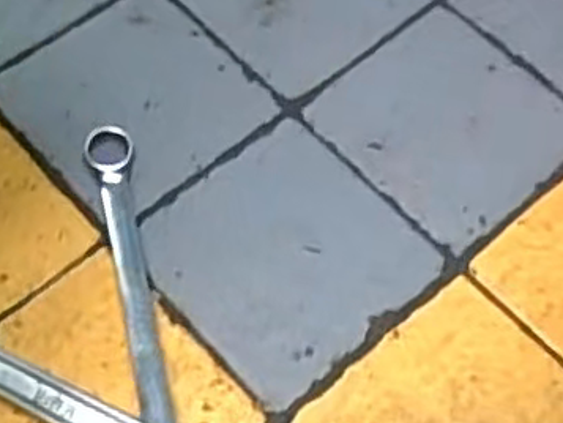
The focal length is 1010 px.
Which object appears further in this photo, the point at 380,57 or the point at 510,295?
the point at 380,57

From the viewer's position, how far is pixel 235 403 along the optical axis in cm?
57.6

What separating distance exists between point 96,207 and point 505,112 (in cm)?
28.2

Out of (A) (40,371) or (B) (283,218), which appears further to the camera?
(B) (283,218)

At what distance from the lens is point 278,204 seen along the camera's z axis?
0.64 metres

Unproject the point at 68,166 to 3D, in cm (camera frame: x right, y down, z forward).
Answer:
(-13.6, -2.9, 64.2)

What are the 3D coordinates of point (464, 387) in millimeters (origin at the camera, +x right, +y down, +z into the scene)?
(106, 102, 598)

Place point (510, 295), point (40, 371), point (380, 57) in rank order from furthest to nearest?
1. point (380, 57)
2. point (510, 295)
3. point (40, 371)

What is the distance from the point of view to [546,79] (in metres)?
0.71

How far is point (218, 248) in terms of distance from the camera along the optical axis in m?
0.63

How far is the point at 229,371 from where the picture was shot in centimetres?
58.6

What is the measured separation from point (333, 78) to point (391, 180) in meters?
0.09

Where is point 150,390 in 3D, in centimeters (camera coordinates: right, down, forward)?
(-7.2, 9.9, 56.3)

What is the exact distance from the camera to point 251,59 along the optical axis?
697mm

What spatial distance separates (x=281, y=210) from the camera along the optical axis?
2.109ft

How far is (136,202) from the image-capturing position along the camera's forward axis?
0.63m

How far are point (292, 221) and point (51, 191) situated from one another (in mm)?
154

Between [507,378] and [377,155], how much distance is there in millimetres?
162

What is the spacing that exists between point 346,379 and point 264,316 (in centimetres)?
6.1

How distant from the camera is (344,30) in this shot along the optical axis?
2.363 feet

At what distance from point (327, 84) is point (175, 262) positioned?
0.17 meters

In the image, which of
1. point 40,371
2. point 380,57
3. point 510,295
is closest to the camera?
point 40,371

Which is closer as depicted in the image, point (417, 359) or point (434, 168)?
point (417, 359)
